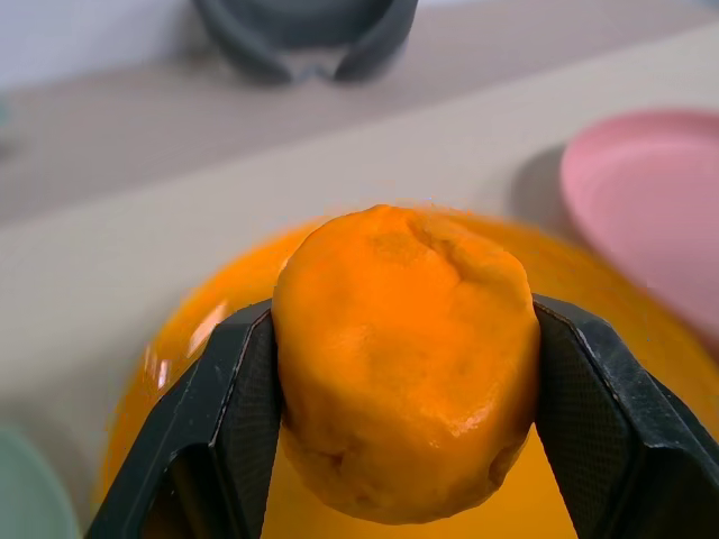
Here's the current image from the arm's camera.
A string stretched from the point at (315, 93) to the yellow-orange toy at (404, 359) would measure 12.2 inches.
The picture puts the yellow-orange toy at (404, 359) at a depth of 3.0 inches.
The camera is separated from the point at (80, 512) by 5.0 inches.
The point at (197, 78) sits 14.3 inches from the camera.
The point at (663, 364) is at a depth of 6.2 inches.
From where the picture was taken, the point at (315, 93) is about 13.5 inches away.
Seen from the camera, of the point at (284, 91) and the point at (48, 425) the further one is the point at (284, 91).
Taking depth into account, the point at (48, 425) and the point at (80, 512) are 1.5 inches apart.
